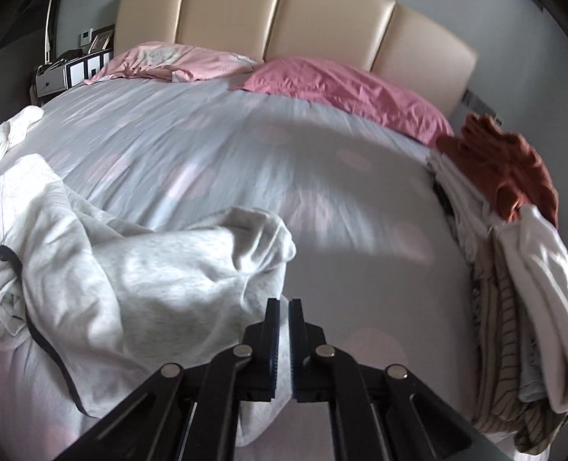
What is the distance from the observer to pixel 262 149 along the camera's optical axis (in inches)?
13.52

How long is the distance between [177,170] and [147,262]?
7.59 inches

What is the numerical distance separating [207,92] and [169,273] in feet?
1.867

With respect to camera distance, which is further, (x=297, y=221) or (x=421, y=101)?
(x=421, y=101)

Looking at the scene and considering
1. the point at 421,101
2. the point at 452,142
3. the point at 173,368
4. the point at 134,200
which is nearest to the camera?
the point at 173,368

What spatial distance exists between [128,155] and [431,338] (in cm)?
45.3

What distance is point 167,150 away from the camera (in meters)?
0.303

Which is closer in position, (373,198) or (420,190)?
(373,198)

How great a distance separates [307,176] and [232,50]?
93.9 cm

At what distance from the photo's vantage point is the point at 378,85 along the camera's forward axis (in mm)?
582

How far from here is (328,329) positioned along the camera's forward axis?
0.176 meters

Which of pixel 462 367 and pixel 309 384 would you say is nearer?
pixel 309 384

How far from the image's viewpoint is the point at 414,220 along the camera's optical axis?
30.8cm

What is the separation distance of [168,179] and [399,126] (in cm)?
64.0

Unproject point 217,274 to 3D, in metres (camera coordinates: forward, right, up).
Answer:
(0.138, -0.041, -0.027)

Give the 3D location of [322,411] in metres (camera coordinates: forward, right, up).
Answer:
(0.129, 0.028, -0.129)

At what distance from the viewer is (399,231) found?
0.282m

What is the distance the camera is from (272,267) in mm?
158

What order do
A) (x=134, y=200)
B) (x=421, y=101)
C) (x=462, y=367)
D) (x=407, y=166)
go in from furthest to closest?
(x=421, y=101), (x=407, y=166), (x=134, y=200), (x=462, y=367)

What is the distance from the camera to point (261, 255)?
0.487 feet

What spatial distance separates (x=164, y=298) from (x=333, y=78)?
0.715 m

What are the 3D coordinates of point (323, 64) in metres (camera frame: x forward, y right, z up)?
(0.617, 0.128, 0.550)

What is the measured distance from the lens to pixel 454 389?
0.143m
